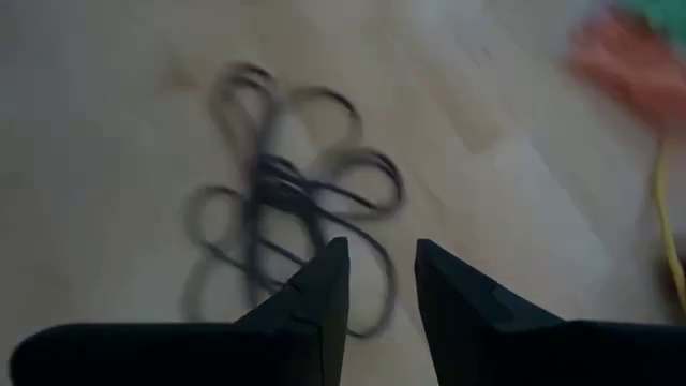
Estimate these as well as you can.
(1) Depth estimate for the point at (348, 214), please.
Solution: 188 millimetres
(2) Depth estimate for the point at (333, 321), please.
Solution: 78 millimetres
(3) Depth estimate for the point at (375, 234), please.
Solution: 187 millimetres
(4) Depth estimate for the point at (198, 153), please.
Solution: 185 millimetres
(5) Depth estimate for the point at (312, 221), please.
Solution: 184 millimetres
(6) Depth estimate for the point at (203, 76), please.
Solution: 200 millimetres
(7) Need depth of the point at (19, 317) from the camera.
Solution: 148 millimetres
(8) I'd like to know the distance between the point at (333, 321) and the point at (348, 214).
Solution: 112 millimetres
